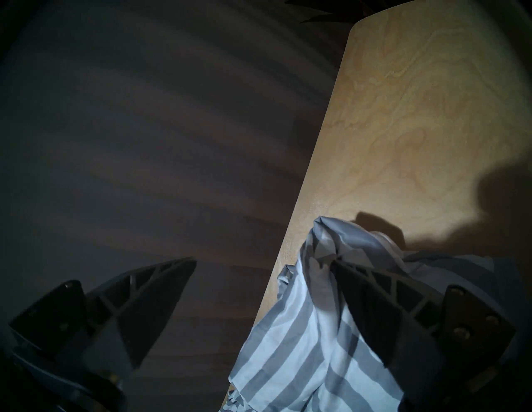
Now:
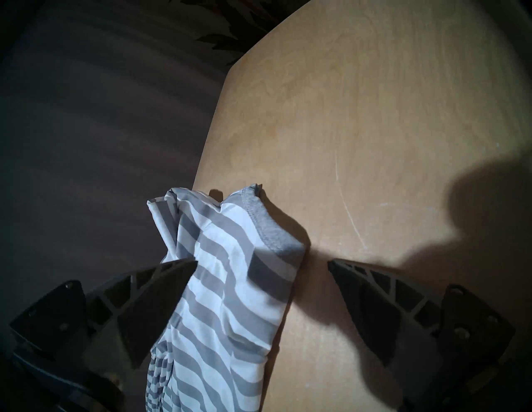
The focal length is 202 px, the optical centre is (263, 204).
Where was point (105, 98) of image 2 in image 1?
[155, 55]
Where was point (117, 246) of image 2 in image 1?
[166, 229]
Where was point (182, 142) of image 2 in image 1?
[244, 114]
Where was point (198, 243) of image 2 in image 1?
hidden
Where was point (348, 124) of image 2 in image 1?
out of view
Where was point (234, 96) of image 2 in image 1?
[388, 64]
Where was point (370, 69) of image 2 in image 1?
out of view
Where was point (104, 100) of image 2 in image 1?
[154, 58]
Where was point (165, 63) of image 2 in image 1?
[228, 17]
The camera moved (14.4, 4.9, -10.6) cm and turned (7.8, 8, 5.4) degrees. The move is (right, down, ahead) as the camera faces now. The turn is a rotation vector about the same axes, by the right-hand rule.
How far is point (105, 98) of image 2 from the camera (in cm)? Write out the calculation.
Match in image 1: (155, 55)
Lens distortion: too large to triangulate
Depth ≈ 64.4 cm
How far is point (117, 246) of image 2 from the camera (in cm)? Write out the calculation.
Match in image 1: (166, 229)
Lens distortion: too large to triangulate
Depth ≈ 70.3 cm
